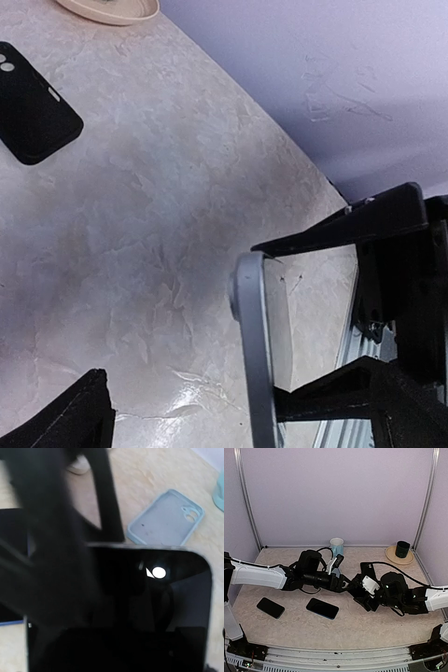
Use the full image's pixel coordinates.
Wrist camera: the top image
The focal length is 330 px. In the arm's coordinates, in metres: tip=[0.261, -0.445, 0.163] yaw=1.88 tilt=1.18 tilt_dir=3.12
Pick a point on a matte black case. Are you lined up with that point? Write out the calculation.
Matte black case: at (16, 100)
Where the gripper would land, going straight down: (101, 401)
Offset right in the picture: about -0.144 m
Offset up in the picture: about 0.224 m
Picture right, in the arm's axes = (cos(yaw), sin(yaw)) = (cos(1.88), sin(1.88)) = (-0.304, 0.953)
Picture up, in the arm's axes = (-sin(yaw), cos(yaw)) = (-0.953, -0.304)
Move = offset right * picture right + offset up * picture up = -0.144 * (-0.304, 0.953) + 0.224 * (-0.953, -0.304) = (-0.170, -0.205) m
Target = tip + move = (0.261, -0.445) + (-0.170, -0.205) = (0.091, -0.650) m
Length of the move = sqrt((-0.170)^2 + (-0.205)^2) = 0.266 m
Lined up (within 0.02 m)? 0.266 >= 0.02, so no
